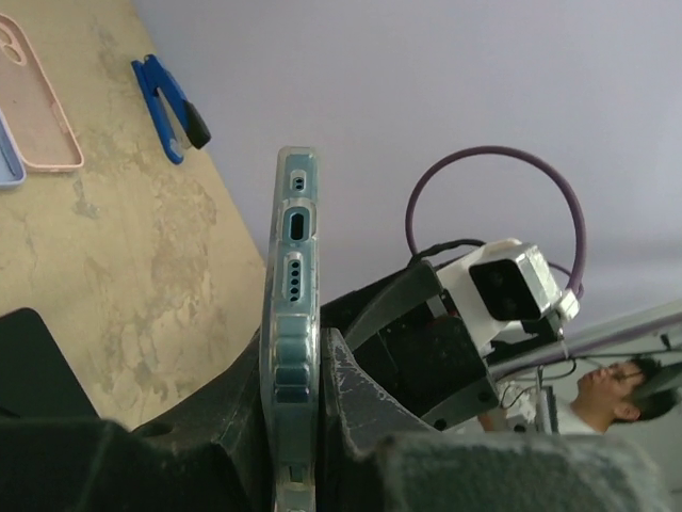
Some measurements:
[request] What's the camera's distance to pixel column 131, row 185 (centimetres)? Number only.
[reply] 51.6
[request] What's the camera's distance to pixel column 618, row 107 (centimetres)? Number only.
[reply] 70.9
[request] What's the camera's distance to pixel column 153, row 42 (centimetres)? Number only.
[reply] 73.9
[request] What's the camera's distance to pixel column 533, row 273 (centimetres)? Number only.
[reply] 27.0
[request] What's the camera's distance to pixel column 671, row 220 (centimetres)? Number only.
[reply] 75.4
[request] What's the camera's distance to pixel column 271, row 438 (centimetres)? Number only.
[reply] 9.4
